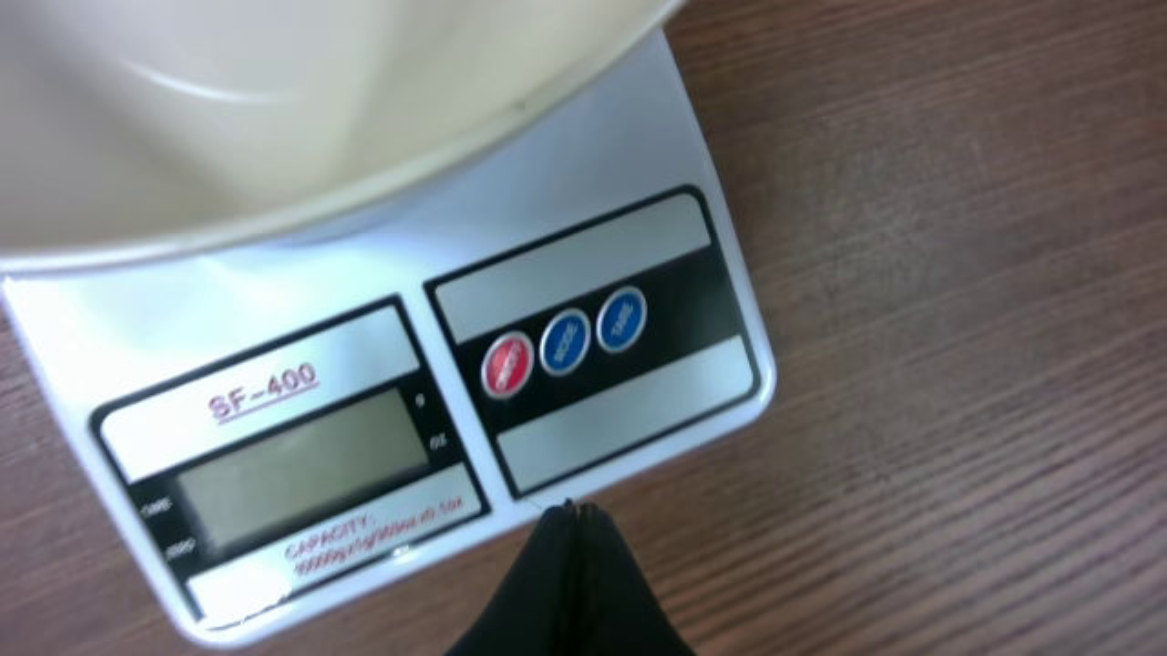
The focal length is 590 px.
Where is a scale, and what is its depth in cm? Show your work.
Position in the image: (338, 392)
Edges: (89, 476), (732, 232)
Apparent size = sqrt((732 - 89)^2 + (476 - 232)^2) = 688 px
True size: about 15.2 cm
Depth = focal length * true size / apparent size = 590 * 15.2 / 688 = 13.0 cm
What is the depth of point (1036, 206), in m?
0.181
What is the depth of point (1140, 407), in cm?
18.8
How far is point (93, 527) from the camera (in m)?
0.142
